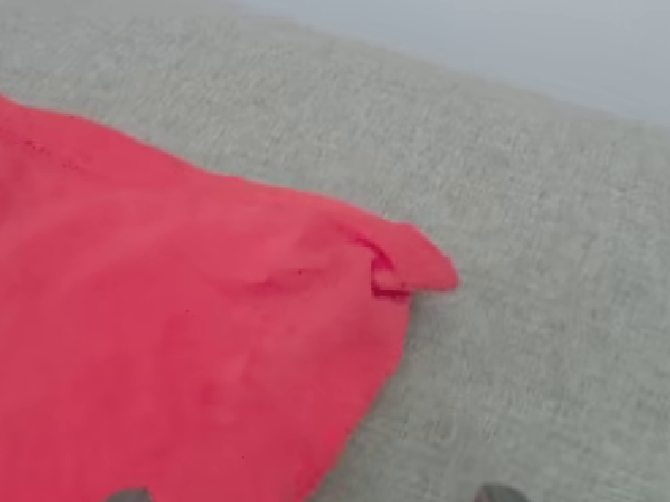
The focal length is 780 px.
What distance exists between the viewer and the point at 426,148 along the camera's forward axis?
0.932 feet

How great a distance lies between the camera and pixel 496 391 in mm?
227

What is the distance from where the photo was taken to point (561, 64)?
402mm

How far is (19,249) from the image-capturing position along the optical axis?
0.795 feet

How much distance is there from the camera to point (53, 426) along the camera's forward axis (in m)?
0.209

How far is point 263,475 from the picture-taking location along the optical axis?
0.203 meters

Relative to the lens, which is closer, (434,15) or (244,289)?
(244,289)

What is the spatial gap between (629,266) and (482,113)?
0.256 ft

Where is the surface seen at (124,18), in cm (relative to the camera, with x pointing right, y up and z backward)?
(-8.2, 8.9, -31.5)

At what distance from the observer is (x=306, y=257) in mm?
235

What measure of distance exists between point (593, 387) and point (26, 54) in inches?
9.10

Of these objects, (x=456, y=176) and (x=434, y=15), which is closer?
(x=456, y=176)

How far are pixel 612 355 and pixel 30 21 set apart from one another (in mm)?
243

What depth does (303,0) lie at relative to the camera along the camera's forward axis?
1.370ft

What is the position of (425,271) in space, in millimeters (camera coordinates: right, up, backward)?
(27, -7, -241)

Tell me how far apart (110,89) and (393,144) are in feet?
0.340

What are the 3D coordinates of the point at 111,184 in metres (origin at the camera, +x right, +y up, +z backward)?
(-0.073, 0.021, -0.258)

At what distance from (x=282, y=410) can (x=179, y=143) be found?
0.361 ft

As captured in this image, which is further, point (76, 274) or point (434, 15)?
point (434, 15)

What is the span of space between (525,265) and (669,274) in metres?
0.047

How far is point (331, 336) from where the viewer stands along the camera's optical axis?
22.3 centimetres
